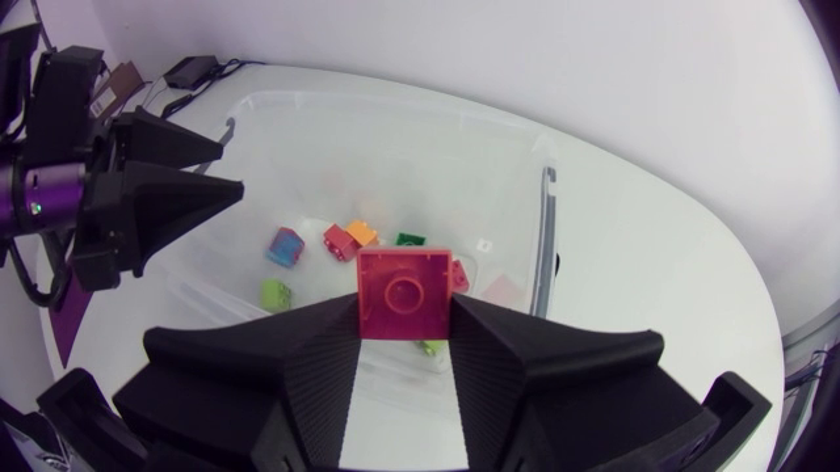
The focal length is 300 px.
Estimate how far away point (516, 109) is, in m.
0.478
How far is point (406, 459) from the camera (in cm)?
22.0
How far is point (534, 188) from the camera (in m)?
0.193
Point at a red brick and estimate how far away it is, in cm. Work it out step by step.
Position in the image: (403, 295)
Edge pixels: (358, 293), (452, 293)
Apparent span = 452 - 358 = 94 px
Actual span ≈ 3.1 cm
Distance from the camera = focal length × actual span / apparent span = 300 × 3.1 / 94 = 9.9 cm
